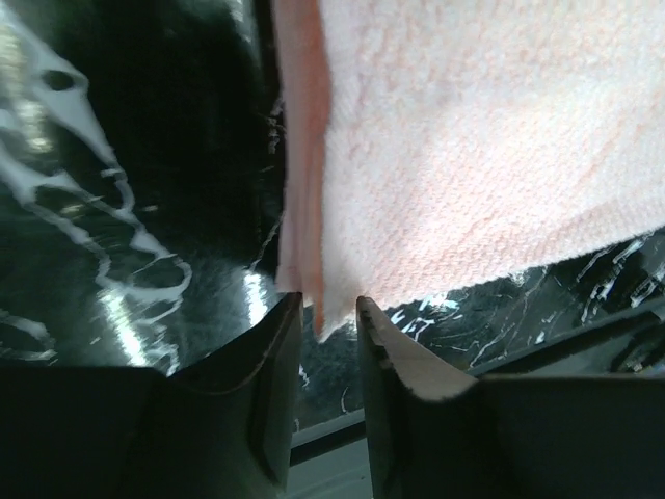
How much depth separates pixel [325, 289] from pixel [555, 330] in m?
about 0.150 meters
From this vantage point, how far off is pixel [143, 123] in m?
about 0.101 meters
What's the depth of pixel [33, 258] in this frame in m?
about 0.111 meters
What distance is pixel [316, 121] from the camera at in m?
about 0.111 meters
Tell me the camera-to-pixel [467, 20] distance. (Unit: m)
about 0.111 meters
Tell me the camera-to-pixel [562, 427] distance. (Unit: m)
about 0.032 meters
